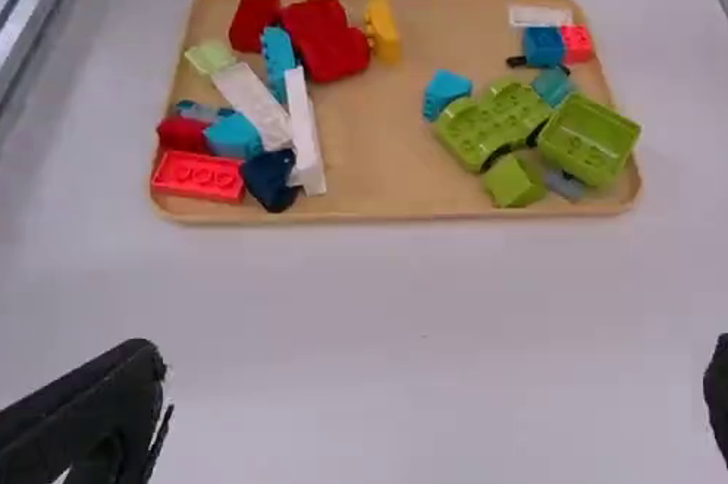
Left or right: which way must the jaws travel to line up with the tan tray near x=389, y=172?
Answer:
To line up with the tan tray near x=389, y=172, the gripper must shift left.
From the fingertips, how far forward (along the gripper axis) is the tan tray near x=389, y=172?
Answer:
The forward offset of the tan tray near x=389, y=172 from the gripper's fingertips along the gripper's pointing direction is 33.3 cm.
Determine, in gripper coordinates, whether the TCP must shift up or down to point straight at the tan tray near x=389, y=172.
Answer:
To aim directly at the tan tray near x=389, y=172, the end effector must shift, in its own frame, down.
